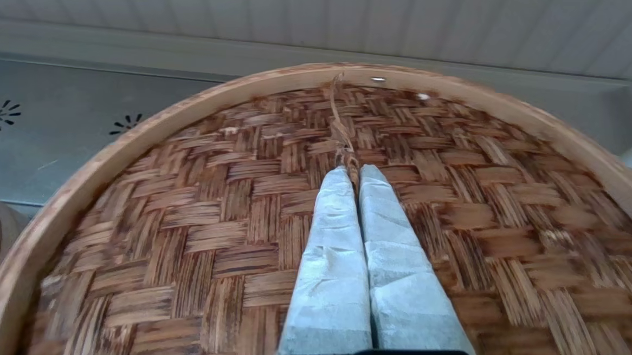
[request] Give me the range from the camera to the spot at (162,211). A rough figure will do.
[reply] 7 in.
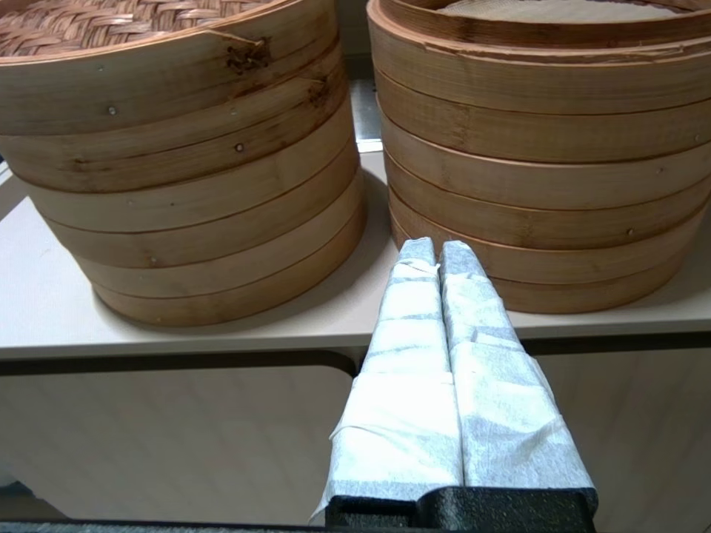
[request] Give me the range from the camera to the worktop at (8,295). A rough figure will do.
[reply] 17 in.
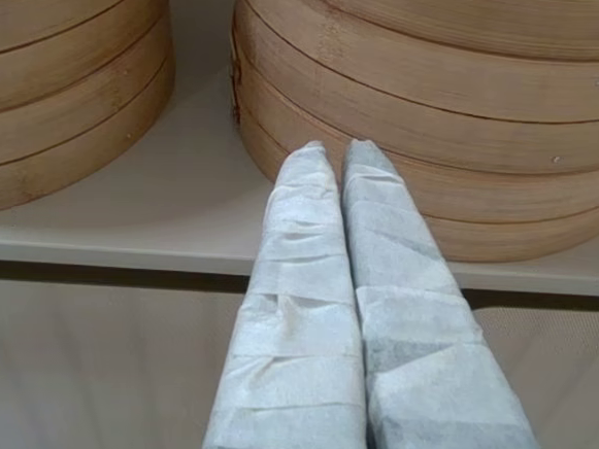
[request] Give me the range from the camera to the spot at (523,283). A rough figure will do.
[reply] 13 in.
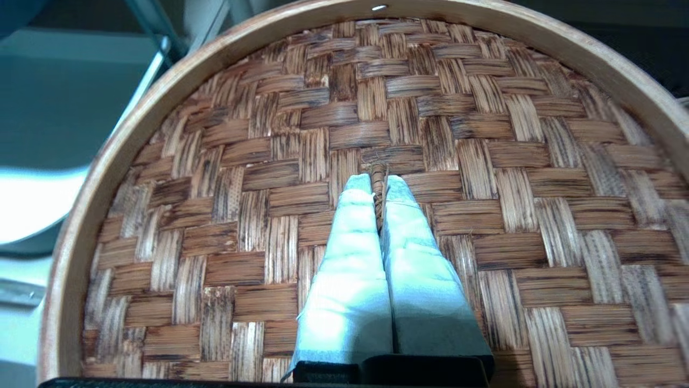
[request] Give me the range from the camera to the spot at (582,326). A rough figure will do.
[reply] 5 in.
